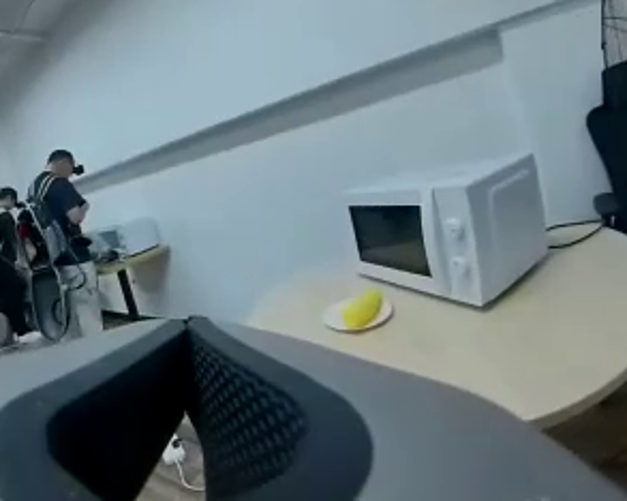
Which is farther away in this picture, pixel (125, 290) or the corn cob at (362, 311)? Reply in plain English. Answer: Between the corn cob at (362, 311) and pixel (125, 290), the one that lies farther from the camera is pixel (125, 290).
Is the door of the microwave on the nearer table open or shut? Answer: It is shut.
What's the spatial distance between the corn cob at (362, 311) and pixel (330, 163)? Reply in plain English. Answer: Pixel (330, 163) lies at a distance from the corn cob at (362, 311) of about 1.22 metres.
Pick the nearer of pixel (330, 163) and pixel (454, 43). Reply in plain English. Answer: In the depth comparison of pixel (330, 163) and pixel (454, 43), the closer one is pixel (454, 43).
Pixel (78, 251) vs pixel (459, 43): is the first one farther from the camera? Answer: yes
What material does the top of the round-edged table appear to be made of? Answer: Light-coloured wood or laminate
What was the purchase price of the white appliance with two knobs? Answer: The photo cannot show its price.
